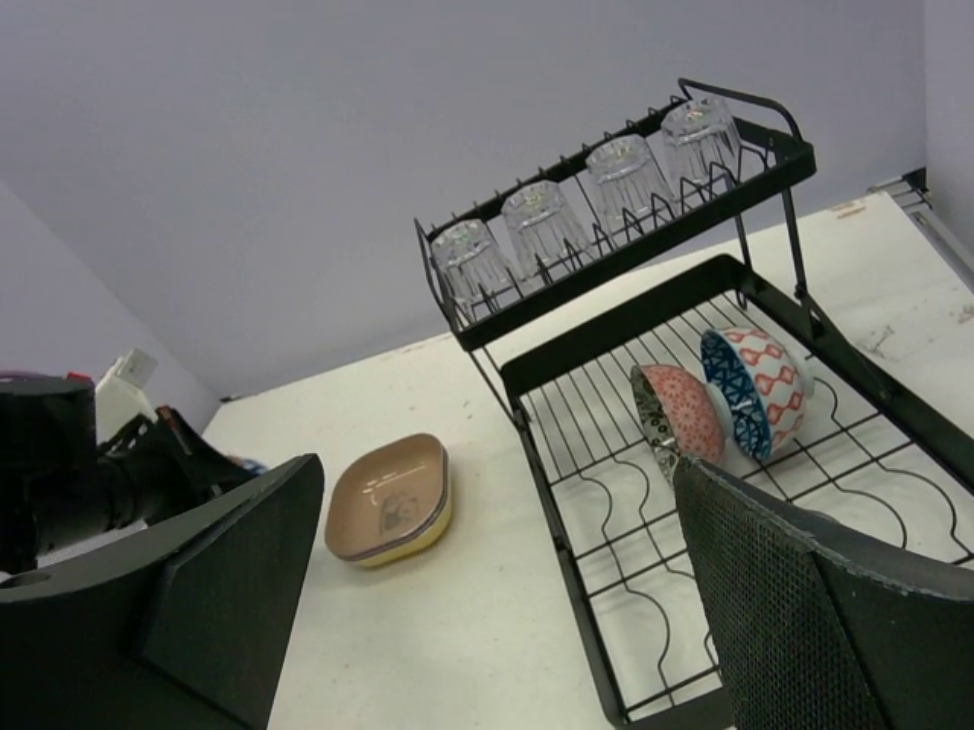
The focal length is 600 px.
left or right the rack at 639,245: right
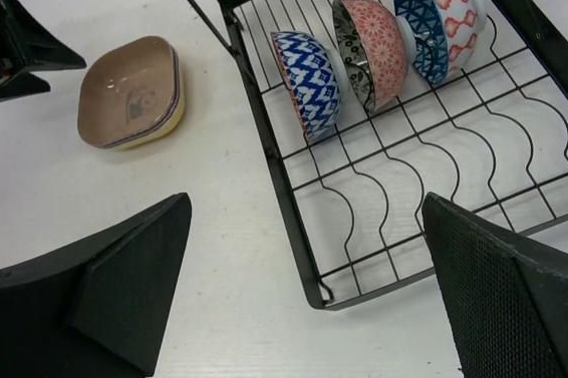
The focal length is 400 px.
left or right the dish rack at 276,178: left
